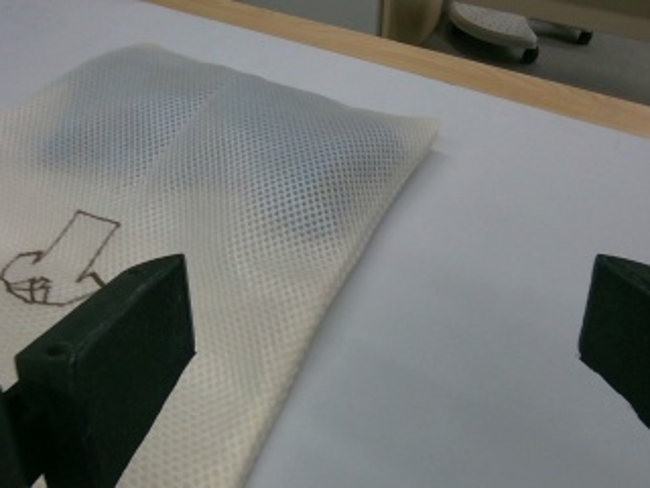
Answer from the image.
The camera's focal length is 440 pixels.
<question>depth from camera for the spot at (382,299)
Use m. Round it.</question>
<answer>0.24 m</answer>
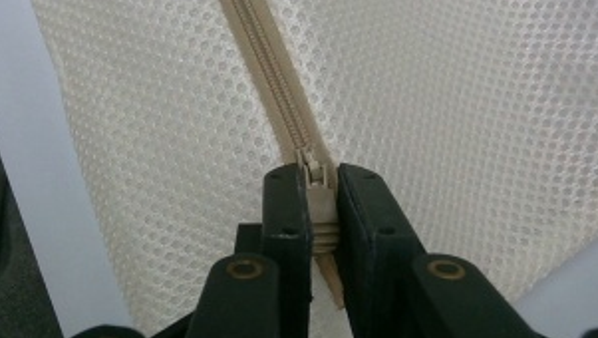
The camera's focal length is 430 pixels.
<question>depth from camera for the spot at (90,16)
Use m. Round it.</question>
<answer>0.13 m</answer>
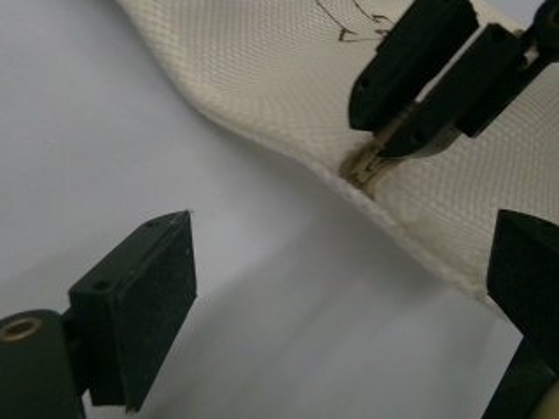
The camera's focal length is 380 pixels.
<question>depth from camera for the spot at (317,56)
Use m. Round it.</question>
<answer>0.22 m</answer>
